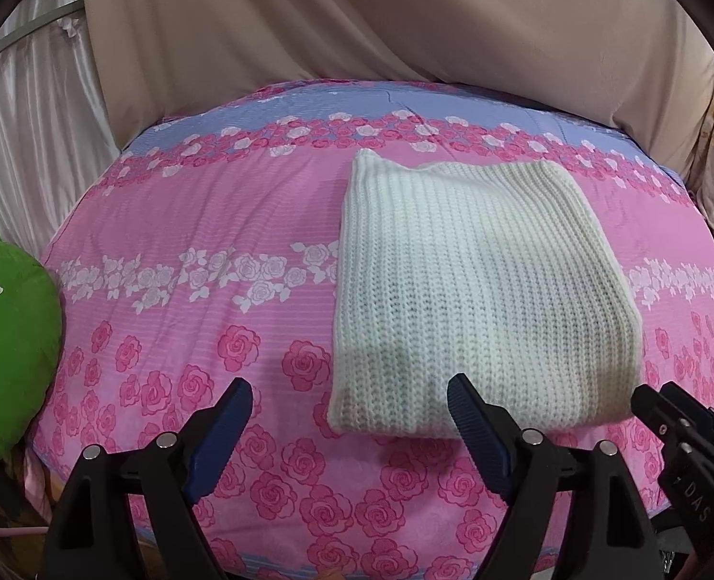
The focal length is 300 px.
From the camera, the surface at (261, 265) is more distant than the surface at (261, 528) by 12 centimeters.
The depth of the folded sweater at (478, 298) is 16 centimeters.
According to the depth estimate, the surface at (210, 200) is 32 centimeters from the camera.
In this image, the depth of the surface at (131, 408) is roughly 19 centimeters.
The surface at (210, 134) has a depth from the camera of 43 centimeters.
